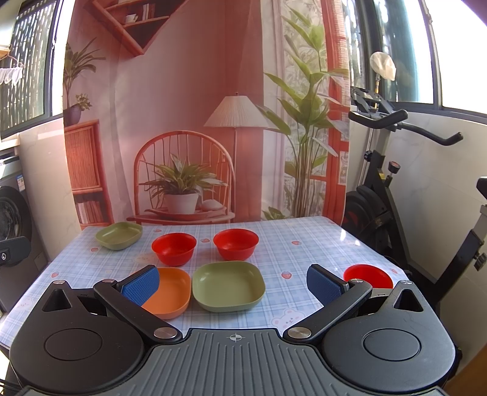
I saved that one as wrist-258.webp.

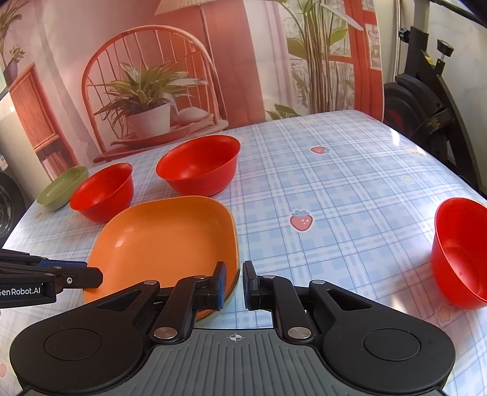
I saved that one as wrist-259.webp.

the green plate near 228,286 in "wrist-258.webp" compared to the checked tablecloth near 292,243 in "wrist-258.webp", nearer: The green plate.
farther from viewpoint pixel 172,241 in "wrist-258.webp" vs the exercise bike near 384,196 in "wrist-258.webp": The exercise bike near 384,196 in "wrist-258.webp".
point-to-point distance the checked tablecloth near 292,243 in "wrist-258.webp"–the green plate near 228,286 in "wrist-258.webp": 26.6 cm.
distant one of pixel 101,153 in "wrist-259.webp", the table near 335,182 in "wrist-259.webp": Pixel 101,153 in "wrist-259.webp".
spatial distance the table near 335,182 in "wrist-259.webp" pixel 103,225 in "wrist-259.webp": 34.5 cm.
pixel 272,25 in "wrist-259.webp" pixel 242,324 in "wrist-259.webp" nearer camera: Pixel 242,324 in "wrist-259.webp".
